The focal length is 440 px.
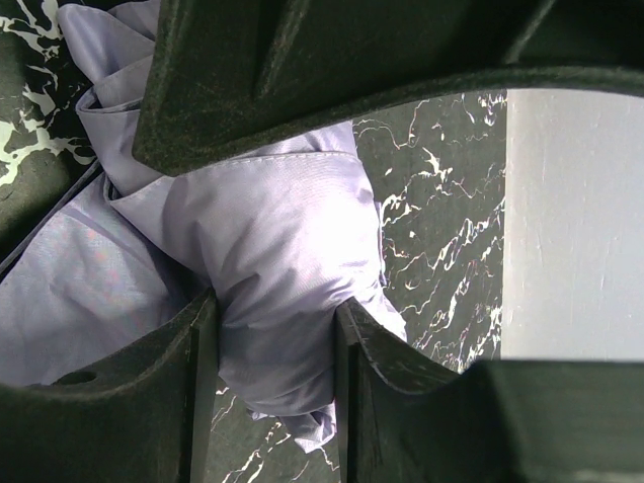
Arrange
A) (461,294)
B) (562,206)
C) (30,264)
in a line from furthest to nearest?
(562,206) > (461,294) > (30,264)

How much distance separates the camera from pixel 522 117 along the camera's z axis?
1.724 ft

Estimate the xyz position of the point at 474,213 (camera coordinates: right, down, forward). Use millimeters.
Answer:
(151, -28, 445)

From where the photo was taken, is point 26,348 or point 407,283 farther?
point 407,283

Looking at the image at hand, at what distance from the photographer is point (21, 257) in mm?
119

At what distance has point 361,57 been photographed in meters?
0.09

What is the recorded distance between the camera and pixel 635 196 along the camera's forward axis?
1.585 feet

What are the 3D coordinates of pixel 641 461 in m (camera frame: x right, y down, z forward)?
(0.022, 0.015, 0.031)

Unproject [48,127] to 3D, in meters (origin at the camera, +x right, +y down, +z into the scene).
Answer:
(-0.079, -0.033, 0.123)

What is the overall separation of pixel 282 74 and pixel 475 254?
1.332 ft

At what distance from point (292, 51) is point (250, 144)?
0.075 feet

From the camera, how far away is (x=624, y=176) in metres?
0.48

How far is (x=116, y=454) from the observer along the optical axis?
5.6 cm

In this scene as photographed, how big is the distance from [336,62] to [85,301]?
0.10m

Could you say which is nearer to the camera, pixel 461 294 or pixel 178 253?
pixel 178 253

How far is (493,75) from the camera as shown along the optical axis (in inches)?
3.11

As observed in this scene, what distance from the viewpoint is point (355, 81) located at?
88 mm

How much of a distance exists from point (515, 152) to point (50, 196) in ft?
1.73

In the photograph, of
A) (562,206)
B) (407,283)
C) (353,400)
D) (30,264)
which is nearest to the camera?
(353,400)

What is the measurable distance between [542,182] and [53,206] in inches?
20.92

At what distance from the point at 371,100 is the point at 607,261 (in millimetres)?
528

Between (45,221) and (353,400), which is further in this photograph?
(45,221)

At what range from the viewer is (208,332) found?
0.11 metres
